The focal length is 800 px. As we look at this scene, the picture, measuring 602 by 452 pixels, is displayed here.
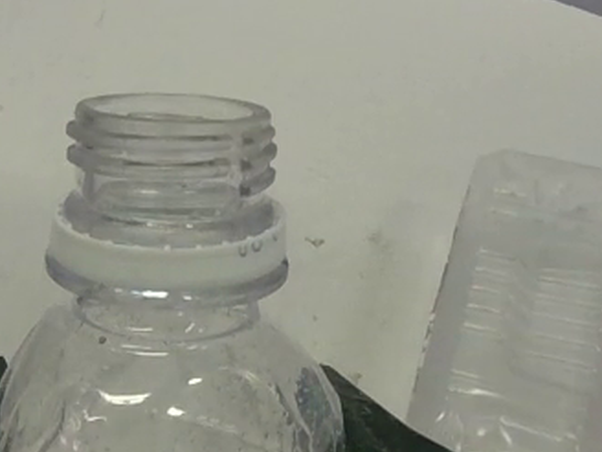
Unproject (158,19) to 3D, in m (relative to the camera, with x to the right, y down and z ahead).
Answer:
(-0.112, -0.161, 0.625)

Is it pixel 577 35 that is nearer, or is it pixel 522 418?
pixel 522 418

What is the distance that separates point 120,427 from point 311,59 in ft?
1.73

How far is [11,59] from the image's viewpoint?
23.54 inches

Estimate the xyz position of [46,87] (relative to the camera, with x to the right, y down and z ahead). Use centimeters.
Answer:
(-18.9, -10.4, 57.9)

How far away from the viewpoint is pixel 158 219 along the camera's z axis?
8.9 centimetres

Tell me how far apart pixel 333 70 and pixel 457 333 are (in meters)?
0.27

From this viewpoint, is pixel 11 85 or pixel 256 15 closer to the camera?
pixel 11 85

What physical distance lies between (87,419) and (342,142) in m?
0.47

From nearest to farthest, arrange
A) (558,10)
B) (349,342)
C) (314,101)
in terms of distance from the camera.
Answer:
1. (349,342)
2. (314,101)
3. (558,10)

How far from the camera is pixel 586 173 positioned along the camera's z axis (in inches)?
16.98

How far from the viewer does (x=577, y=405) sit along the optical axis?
0.35 meters

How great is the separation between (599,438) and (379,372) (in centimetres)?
12.3

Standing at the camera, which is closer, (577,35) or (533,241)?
(533,241)

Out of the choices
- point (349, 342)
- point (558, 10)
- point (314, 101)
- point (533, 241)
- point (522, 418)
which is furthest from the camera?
point (558, 10)

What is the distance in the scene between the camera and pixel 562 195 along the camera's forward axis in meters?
0.42

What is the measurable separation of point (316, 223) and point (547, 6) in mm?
261

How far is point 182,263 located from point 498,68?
53.3 cm

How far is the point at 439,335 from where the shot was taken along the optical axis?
14.89 inches

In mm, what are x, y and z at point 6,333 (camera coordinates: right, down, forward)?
(-175, 64, 452)

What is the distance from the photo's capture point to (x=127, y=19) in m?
0.62

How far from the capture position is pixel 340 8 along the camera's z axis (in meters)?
0.63

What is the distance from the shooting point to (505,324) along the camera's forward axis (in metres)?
0.38
